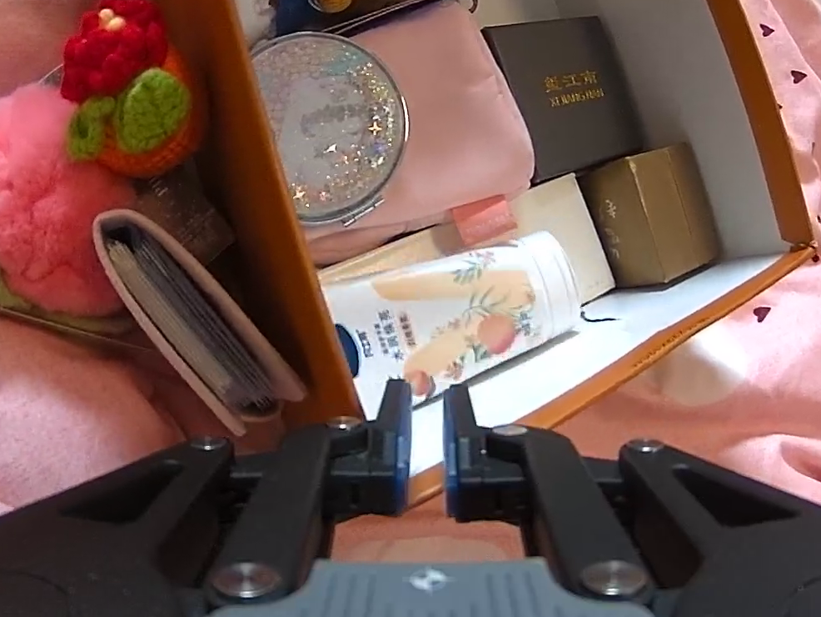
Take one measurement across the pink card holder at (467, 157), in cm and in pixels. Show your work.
Real size ≈ 8.5 cm
Edge pixels: (394, 18), (425, 228)
Apparent size = √((425 − 394)² + (228 − 18)²) = 212 px
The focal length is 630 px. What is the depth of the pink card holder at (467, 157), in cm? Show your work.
Distance = focal length × real size ÷ apparent size = 630 × 8.5 ÷ 212 = 25.3 cm
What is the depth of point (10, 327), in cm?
16.2
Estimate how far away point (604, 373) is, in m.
0.196
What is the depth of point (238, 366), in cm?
16.7
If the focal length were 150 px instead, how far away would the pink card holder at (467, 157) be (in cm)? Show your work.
Distance = focal length × real size ÷ apparent size = 150 × 8.5 ÷ 212 = 6.0 cm
